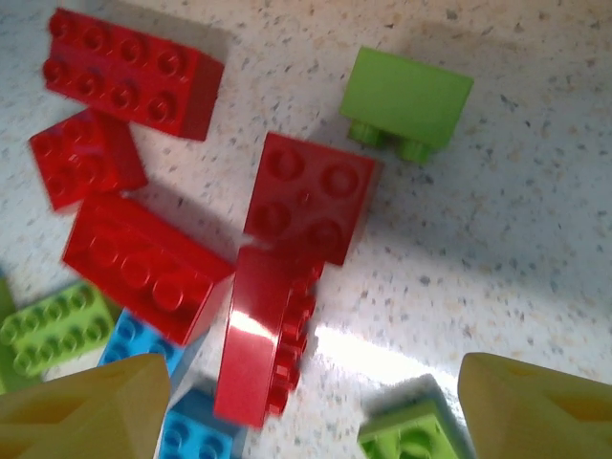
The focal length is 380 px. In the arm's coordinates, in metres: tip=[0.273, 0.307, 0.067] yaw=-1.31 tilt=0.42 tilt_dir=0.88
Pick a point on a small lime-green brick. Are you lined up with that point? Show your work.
Small lime-green brick: at (404, 99)
Where the gripper would land: (348, 305)
Gap right in the picture: about 0.020 m
Gap up in the picture: about 0.068 m
Picture right, in the arm's axes = (cos(yaw), sin(yaw)) = (cos(-1.31), sin(-1.31)) = (0.258, -0.966)
Picture up, in the arm's axes = (-sin(yaw), cos(yaw)) = (0.966, 0.258)
Move = gap right * picture right + gap up * picture up = 0.020 * (0.258, -0.966) + 0.068 * (0.966, 0.258) = (0.071, -0.002) m
Target = tip + move = (0.273, 0.307) + (0.071, -0.002) = (0.344, 0.305) m
Length of the move = sqrt(0.071^2 + (-0.002)^2) = 0.071 m
Lined up (within 0.02 m)? 0.071 >= 0.02, so no
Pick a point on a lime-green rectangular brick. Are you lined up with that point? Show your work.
Lime-green rectangular brick: at (64, 325)
Where the gripper would land: (348, 305)
Gap right in the picture: about -0.133 m
Gap up in the picture: about -0.018 m
Picture right, in the arm's axes = (cos(yaw), sin(yaw)) = (cos(-1.31), sin(-1.31)) = (0.258, -0.966)
Picture up, in the arm's axes = (-sin(yaw), cos(yaw)) = (0.966, 0.258)
Move = gap right * picture right + gap up * picture up = -0.133 * (0.258, -0.966) + (-0.018) * (0.966, 0.258) = (-0.052, 0.124) m
Target = tip + move = (0.273, 0.307) + (-0.052, 0.124) = (0.221, 0.431) m
Length of the move = sqrt((-0.052)^2 + 0.124^2) = 0.134 m
Lined up (within 0.02 m)? 0.134 >= 0.02, so no
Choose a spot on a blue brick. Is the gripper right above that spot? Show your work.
Blue brick: at (194, 434)
Where the gripper would land: (348, 305)
Gap right in the picture: about -0.062 m
Gap up in the picture: about -0.056 m
Picture right, in the arm's axes = (cos(yaw), sin(yaw)) = (cos(-1.31), sin(-1.31)) = (0.258, -0.966)
Picture up, in the arm's axes = (-sin(yaw), cos(yaw)) = (0.966, 0.258)
Move = gap right * picture right + gap up * picture up = -0.062 * (0.258, -0.966) + (-0.056) * (0.966, 0.258) = (-0.070, 0.045) m
Target = tip + move = (0.273, 0.307) + (-0.070, 0.045) = (0.203, 0.352) m
Length of the move = sqrt((-0.070)^2 + 0.045^2) = 0.083 m
Lined up (within 0.02 m)? 0.083 >= 0.02, so no
